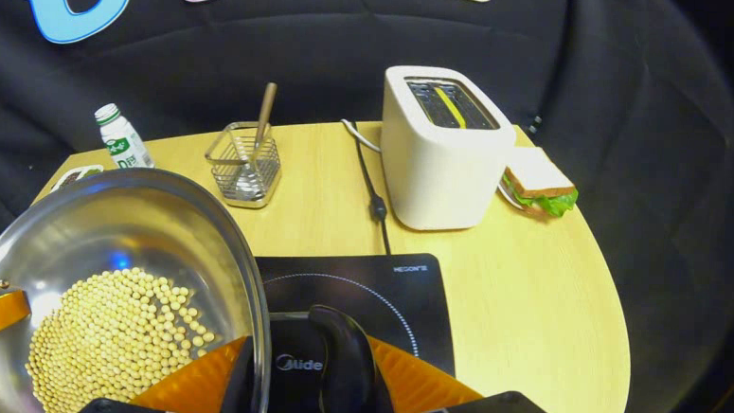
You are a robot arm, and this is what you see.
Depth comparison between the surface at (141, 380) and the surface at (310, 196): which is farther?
surface at (310, 196)

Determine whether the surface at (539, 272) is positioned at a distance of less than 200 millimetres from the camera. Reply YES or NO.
NO

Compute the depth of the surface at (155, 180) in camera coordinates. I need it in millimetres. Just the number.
149

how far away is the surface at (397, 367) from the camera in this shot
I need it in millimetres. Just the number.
101

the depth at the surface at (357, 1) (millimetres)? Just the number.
523

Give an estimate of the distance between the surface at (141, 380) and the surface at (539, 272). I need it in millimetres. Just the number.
449

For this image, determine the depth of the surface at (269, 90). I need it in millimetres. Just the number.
415

